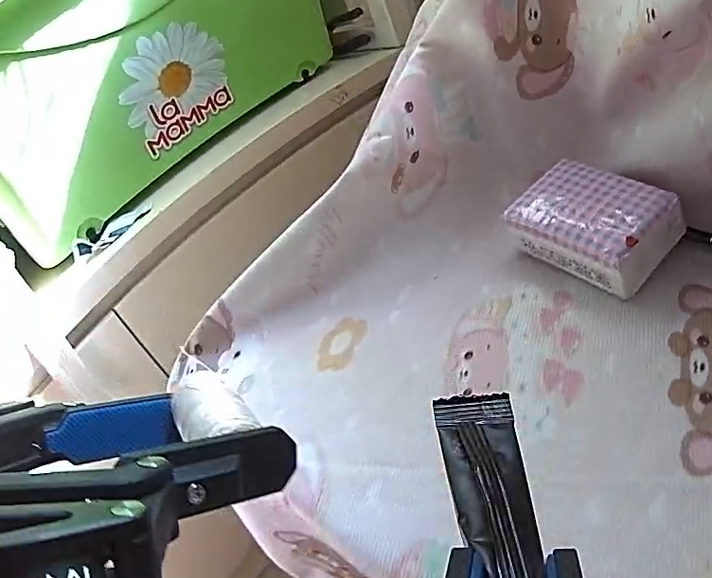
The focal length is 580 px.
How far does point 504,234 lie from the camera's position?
1.012 ft

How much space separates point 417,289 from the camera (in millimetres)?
304

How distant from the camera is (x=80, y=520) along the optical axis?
0.314ft

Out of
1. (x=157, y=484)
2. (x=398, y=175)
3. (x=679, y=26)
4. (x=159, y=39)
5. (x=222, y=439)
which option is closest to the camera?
(x=157, y=484)

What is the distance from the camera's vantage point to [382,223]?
0.330m

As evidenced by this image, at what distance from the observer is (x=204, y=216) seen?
0.545 metres

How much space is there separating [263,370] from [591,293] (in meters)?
0.169

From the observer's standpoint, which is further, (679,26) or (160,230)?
(160,230)

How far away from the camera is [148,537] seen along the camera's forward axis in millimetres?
100

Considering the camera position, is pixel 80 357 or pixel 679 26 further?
pixel 80 357

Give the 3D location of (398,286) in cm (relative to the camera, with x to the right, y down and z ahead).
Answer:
(2.2, -0.1, 31.2)

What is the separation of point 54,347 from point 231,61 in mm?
319

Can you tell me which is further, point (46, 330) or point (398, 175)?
point (46, 330)

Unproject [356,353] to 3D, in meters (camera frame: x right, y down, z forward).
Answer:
(0.000, 0.031, 0.284)

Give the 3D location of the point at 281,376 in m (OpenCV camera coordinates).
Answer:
(-0.038, 0.043, 0.293)

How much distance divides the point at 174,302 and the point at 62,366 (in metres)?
0.126

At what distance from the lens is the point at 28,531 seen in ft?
0.292

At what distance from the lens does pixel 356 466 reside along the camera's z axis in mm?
230

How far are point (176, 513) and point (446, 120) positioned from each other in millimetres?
268

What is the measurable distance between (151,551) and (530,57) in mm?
298

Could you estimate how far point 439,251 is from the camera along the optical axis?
12.51 inches

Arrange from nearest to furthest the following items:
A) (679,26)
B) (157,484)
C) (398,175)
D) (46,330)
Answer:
(157,484)
(679,26)
(398,175)
(46,330)
